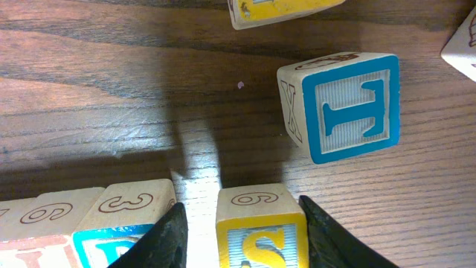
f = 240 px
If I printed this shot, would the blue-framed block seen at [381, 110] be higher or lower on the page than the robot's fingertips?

In the shot, the blue-framed block seen at [381, 110] appears higher than the robot's fingertips.

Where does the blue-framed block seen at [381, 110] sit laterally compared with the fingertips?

It's 1.8 inches to the right.

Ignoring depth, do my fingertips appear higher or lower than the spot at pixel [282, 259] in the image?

In the image, the fingertips appear higher than the spot at pixel [282, 259].

